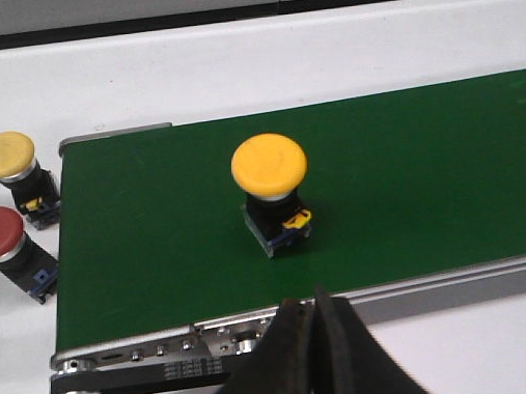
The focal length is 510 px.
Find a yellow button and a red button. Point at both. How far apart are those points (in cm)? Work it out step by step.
Yellow button: pixel (270, 165), depth ≈ 25.4 cm
Red button: pixel (0, 223), depth ≈ 31.8 cm
Difference in the image plane ≈ 17.4 cm
Depth difference = 31.8 - 25.4 = 6.4 cm
Straight-line distance = √(difference in the image plane² + depth difference²) = √(17.4² + 6.4²) = 18.5 cm
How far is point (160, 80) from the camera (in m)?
0.476
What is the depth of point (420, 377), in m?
0.346
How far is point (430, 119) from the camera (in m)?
0.365
